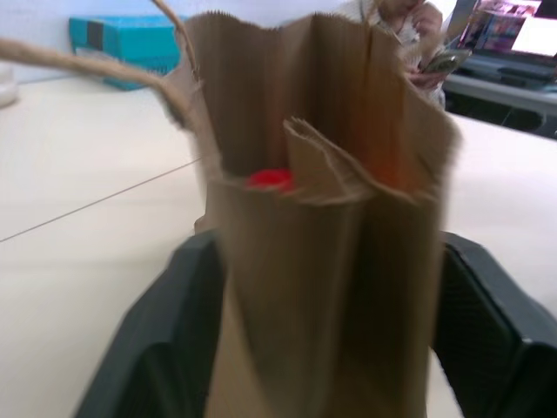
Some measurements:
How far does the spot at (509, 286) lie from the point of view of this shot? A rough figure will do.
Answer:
Maybe 6 centimeters.
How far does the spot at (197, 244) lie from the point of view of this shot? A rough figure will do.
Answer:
Maybe 8 centimeters.
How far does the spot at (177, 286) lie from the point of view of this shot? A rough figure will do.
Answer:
Maybe 7 centimeters.
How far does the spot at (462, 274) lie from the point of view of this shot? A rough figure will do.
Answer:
Maybe 7 centimeters.
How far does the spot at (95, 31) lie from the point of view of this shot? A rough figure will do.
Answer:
Maybe 51 centimeters.
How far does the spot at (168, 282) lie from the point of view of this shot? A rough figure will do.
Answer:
Maybe 7 centimeters.
